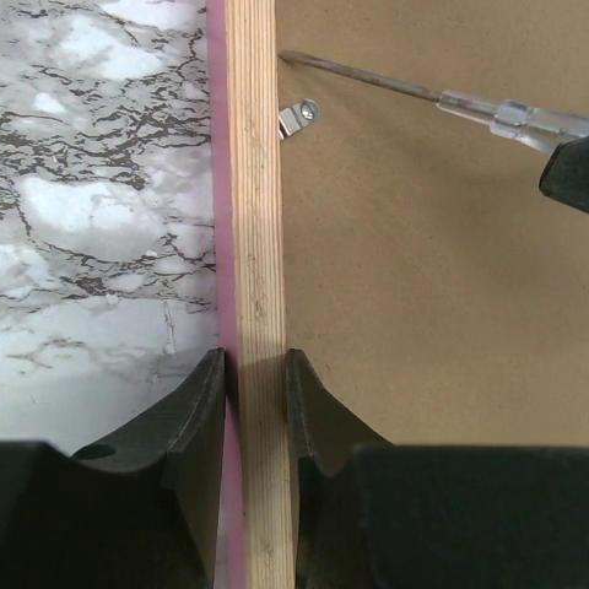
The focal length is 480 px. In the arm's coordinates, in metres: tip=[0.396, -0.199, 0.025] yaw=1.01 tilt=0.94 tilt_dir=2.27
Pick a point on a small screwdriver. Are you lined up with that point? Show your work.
Small screwdriver: at (542, 129)
Going straight down, the gripper lands at: (257, 361)
Error right in the picture ≈ 0.055 m
Error up in the picture ≈ 0.061 m
Picture right, in the arm's axes = (cos(yaw), sin(yaw)) = (cos(1.01), sin(1.01)) = (0.532, 0.847)
Picture up, in the arm's axes = (-sin(yaw), cos(yaw)) = (-0.847, 0.532)
Move = error right · picture right + error up · picture up = 0.055 · (0.532, 0.847) + 0.061 · (-0.847, 0.532) = (-0.022, 0.079) m
New position = tip + move = (0.396, -0.199) + (-0.022, 0.079) = (0.374, -0.120) m
Length of the move = √((-0.022)² + 0.079²) = 0.082 m
Lined up (within 0.02 m)? 0.082 ≥ 0.02, so no
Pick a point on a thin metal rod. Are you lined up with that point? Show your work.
Thin metal rod: at (357, 74)
Going straight down, the gripper lands at: (257, 361)
Error right in the picture ≈ 0.034 m
Error up in the picture ≈ 0.094 m
Picture right, in the arm's axes = (cos(yaw), sin(yaw)) = (cos(1.01), sin(1.01)) = (0.532, 0.847)
Picture up, in the arm's axes = (-sin(yaw), cos(yaw)) = (-0.847, 0.532)
Move = error right · picture right + error up · picture up = 0.034 · (0.532, 0.847) + 0.094 · (-0.847, 0.532) = (-0.062, 0.079) m
New position = tip + move = (0.396, -0.199) + (-0.062, 0.079) = (0.334, -0.120) m
Length of the move = √((-0.062)² + 0.079²) = 0.100 m
Lined up (within 0.02 m)? 0.100 ≥ 0.02, so no
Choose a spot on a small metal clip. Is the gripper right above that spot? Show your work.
Small metal clip: at (295, 117)
Going straight down, the gripper lands at: (257, 361)
Error right in the picture ≈ 0.012 m
Error up in the picture ≈ 0.077 m
Picture right, in the arm's axes = (cos(yaw), sin(yaw)) = (cos(1.01), sin(1.01)) = (0.532, 0.847)
Picture up, in the arm's axes = (-sin(yaw), cos(yaw)) = (-0.847, 0.532)
Move = error right · picture right + error up · picture up = 0.012 · (0.532, 0.847) + 0.077 · (-0.847, 0.532) = (-0.059, 0.051) m
New position = tip + move = (0.396, -0.199) + (-0.059, 0.051) = (0.337, -0.148) m
Length of the move = √((-0.059)² + 0.051²) = 0.078 m
Lined up (within 0.02 m)? 0.078 ≥ 0.02, so no
